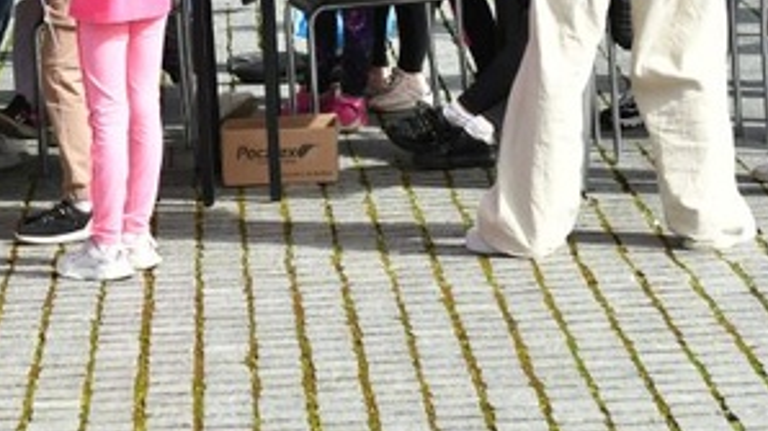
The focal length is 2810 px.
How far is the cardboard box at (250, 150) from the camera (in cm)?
792.2
